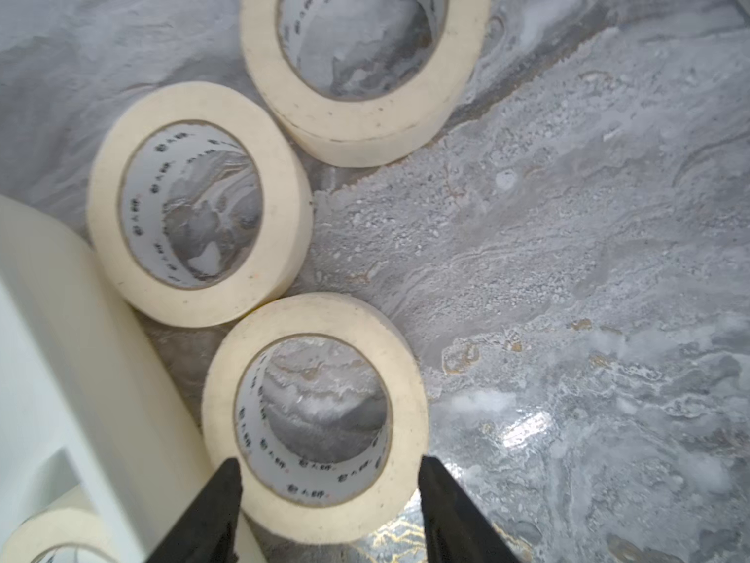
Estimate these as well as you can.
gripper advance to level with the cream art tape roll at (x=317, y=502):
4.1 cm
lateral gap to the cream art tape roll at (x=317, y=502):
0.9 cm to the left
